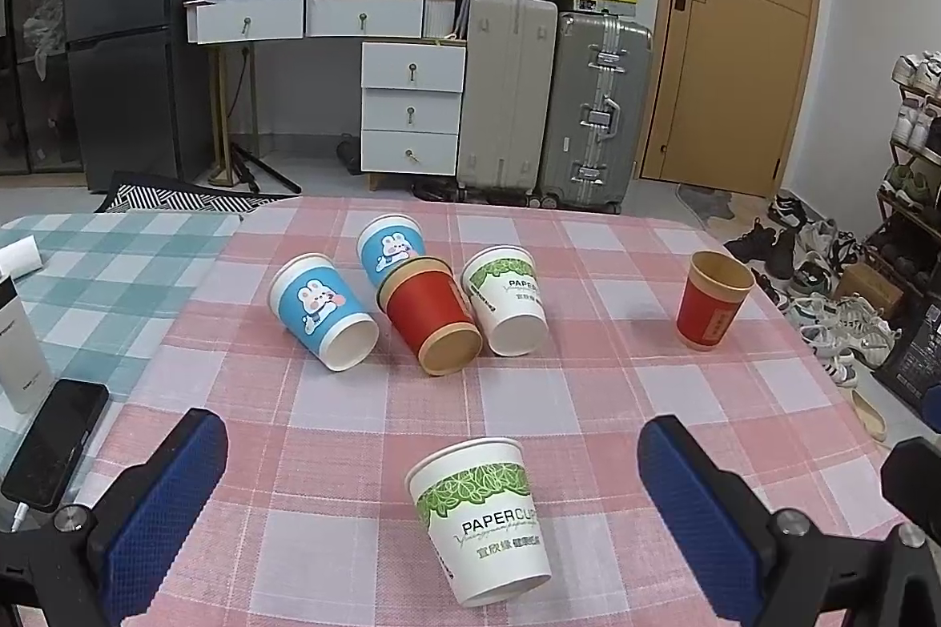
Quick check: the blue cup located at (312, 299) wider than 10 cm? no
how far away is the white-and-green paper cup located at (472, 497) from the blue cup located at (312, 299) 22.3 cm
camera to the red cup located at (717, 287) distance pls 42.1 cm
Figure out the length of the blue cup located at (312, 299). 10.7 cm
